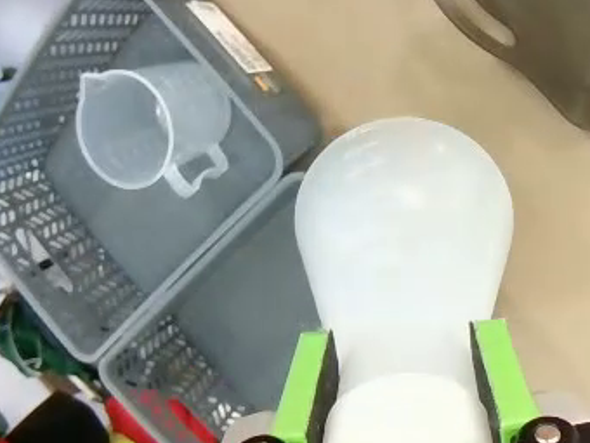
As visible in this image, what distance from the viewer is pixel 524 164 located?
50.4 cm

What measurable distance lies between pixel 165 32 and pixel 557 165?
0.38 meters

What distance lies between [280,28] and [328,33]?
45 millimetres

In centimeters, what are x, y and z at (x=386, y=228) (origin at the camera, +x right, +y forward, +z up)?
(2.6, 18.3, -0.2)

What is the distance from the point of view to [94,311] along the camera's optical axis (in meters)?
0.62

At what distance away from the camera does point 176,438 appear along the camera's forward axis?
1.917 feet

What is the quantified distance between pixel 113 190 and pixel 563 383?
49.3 cm

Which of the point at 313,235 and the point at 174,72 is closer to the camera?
the point at 313,235

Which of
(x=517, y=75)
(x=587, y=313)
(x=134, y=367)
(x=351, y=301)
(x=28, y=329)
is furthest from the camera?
(x=28, y=329)

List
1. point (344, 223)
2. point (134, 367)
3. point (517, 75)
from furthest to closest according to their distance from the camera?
1. point (134, 367)
2. point (517, 75)
3. point (344, 223)

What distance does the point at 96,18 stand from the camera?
51.0 centimetres

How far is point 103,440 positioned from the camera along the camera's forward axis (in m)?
1.62

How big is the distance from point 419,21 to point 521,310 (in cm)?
27.3

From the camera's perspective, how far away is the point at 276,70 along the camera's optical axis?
552mm

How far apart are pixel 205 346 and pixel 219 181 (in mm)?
188

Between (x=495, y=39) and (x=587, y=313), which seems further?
(x=587, y=313)

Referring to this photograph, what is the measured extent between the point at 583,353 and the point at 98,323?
1.546 ft

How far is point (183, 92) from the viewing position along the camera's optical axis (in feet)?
1.61

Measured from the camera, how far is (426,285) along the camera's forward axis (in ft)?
0.53

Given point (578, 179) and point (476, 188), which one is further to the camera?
point (578, 179)

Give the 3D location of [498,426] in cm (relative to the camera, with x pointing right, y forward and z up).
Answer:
(3.7, 11.0, -3.9)

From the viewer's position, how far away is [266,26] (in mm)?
544

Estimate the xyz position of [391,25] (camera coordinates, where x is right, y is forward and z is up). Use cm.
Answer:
(7.9, 50.6, 16.4)
